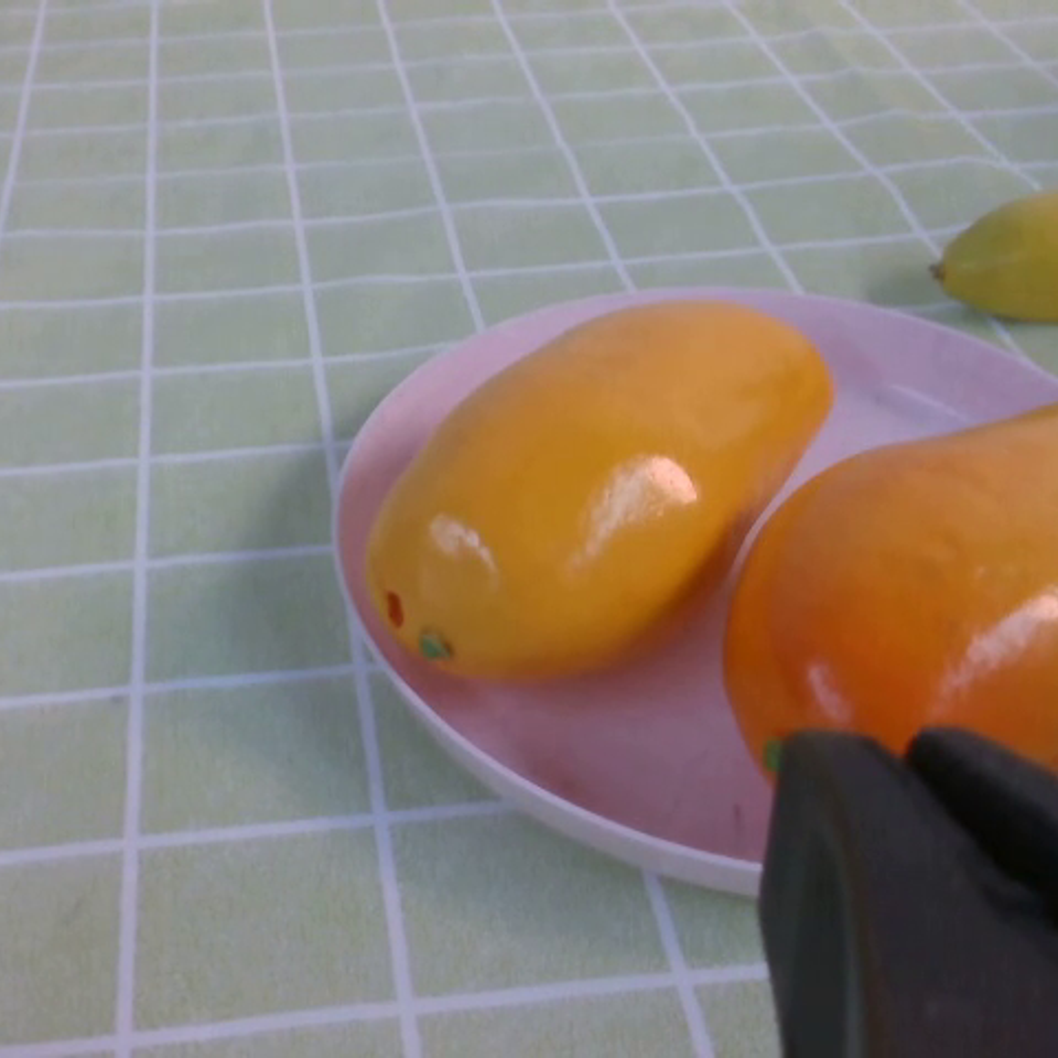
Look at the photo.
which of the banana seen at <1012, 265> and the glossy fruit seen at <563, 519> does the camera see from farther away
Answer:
the banana
